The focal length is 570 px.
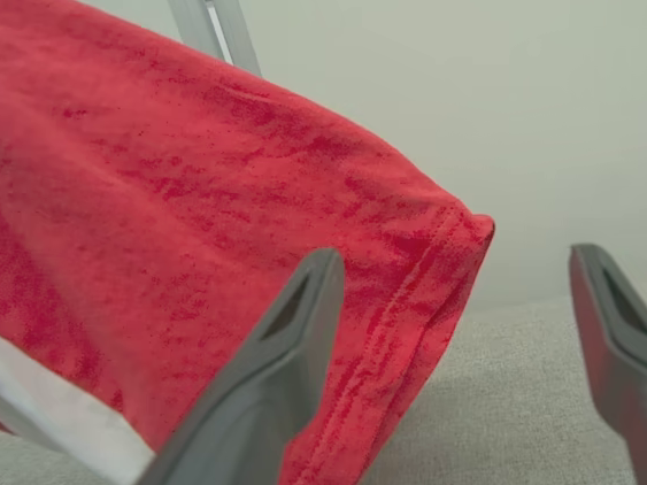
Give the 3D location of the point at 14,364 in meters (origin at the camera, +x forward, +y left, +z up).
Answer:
(0.186, 0.089, -0.036)

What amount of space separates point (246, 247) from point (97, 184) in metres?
0.050

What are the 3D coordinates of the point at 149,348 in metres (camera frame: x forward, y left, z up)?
(0.192, 0.053, -0.033)

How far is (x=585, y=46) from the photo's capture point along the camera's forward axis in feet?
2.001

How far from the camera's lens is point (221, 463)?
73 mm

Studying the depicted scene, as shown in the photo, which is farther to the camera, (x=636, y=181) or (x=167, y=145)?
(x=636, y=181)

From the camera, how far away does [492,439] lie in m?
0.316

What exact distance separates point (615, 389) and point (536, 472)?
0.775 feet

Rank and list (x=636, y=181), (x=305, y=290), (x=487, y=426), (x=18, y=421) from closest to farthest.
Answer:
(x=305, y=290), (x=18, y=421), (x=487, y=426), (x=636, y=181)

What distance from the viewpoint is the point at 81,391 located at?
0.191 meters

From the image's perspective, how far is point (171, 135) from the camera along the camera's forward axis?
20.4 cm

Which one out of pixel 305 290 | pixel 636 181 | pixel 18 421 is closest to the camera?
pixel 305 290

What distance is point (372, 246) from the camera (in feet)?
0.699

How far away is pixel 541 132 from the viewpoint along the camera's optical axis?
0.658 metres

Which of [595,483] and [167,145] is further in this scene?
[595,483]

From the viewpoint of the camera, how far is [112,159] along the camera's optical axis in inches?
7.93

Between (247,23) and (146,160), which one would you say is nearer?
(146,160)

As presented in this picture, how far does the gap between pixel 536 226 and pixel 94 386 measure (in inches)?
24.42

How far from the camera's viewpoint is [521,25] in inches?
24.35

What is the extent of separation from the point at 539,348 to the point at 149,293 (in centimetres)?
28.8

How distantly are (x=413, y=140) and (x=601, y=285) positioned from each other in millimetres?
622

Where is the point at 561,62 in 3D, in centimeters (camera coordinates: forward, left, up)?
(62.3, -27.9, 21.3)

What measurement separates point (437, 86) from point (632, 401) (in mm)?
636
